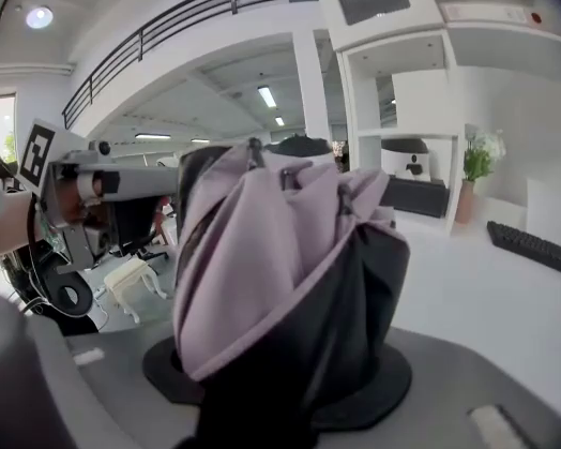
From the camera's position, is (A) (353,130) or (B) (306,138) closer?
(A) (353,130)

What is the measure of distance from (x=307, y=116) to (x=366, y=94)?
123.9 centimetres

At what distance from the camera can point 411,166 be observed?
2.845ft

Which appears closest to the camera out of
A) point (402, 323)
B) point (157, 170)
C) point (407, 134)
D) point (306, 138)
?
point (157, 170)

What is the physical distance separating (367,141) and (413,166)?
754 millimetres

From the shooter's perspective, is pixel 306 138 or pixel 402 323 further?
pixel 306 138

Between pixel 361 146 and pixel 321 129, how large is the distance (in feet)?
4.043

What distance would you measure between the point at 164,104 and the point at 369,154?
369.1cm

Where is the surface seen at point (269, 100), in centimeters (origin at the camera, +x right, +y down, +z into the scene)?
(-20.2, -246.6, 277.8)

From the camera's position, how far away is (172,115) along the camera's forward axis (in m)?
2.835

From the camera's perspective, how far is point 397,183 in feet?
1.406

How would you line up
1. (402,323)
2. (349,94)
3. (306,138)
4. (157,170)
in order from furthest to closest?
(306,138) → (349,94) → (402,323) → (157,170)

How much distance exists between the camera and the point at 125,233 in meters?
0.132

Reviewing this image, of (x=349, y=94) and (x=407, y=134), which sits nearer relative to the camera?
(x=407, y=134)

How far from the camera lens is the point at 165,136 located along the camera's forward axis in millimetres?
3367

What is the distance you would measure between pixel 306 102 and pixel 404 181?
143.5 centimetres

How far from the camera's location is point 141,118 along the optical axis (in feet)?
7.890

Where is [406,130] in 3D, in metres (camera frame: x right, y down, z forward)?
(0.304, -0.231, 0.307)

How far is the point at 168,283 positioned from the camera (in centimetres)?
137.7

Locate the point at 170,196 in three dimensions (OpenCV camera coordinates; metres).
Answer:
(-0.106, -0.028, 0.138)

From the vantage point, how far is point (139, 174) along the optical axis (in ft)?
0.345

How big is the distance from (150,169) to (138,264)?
1.438 m

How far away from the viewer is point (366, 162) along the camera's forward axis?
0.451 meters
